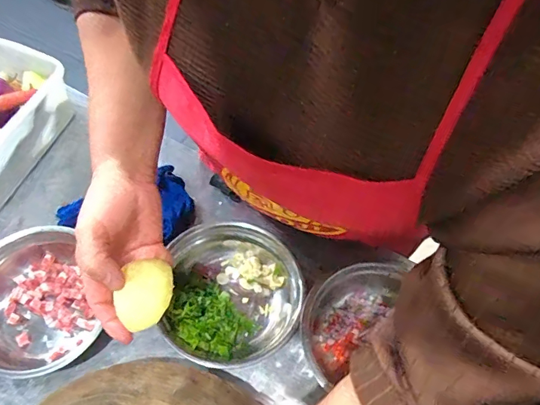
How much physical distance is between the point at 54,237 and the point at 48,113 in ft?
0.643

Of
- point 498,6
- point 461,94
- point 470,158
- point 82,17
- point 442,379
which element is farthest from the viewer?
point 82,17

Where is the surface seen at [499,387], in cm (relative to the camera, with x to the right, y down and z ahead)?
(14.3, 11.8, 27.5)

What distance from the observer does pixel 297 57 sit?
0.836 feet

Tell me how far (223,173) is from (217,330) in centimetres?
19.2

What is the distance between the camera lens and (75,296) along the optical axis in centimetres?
52.2

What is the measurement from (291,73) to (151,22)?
4.07 inches

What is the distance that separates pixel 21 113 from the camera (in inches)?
22.80

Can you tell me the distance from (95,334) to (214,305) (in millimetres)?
142

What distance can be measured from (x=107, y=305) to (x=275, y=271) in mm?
240

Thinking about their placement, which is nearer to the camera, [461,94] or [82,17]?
[461,94]

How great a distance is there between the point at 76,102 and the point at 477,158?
2.022 feet

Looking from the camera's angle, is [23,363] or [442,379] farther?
[23,363]

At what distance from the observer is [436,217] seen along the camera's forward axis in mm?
302

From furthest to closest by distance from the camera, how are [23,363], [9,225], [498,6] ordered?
[9,225], [23,363], [498,6]

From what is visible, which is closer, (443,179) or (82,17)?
(443,179)

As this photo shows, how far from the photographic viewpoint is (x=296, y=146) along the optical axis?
0.929ft

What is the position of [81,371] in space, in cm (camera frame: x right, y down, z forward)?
(-22.7, 20.3, 49.1)

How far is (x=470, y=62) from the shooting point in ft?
0.703

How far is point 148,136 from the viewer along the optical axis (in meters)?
0.414

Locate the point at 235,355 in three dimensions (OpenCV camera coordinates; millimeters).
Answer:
(-43, 184, 504)

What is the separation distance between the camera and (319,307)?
0.524 meters

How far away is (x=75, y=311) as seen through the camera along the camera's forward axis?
0.524 metres
